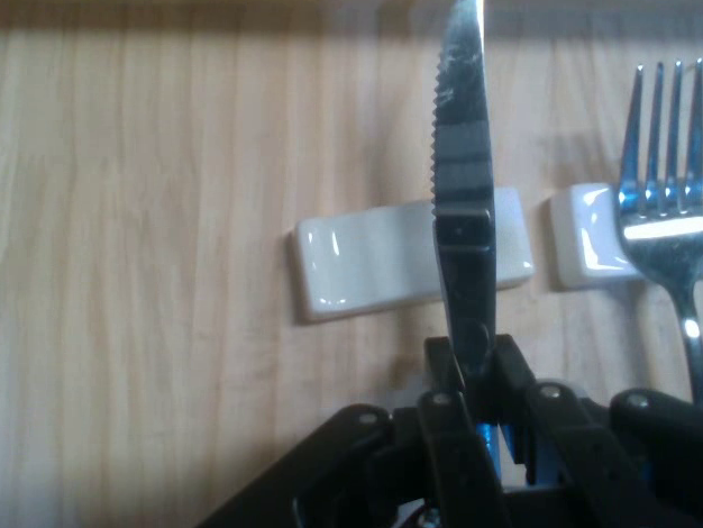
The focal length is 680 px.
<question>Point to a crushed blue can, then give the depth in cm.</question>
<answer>crushed blue can not visible</answer>
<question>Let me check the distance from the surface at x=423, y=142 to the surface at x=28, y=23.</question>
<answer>approximately 14.8 cm</answer>
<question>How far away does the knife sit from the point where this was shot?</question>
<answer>approximately 16.5 cm</answer>
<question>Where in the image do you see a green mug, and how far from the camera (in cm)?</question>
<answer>no green mug in this image</answer>
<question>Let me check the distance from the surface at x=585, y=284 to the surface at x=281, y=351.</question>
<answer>approximately 10.3 cm</answer>
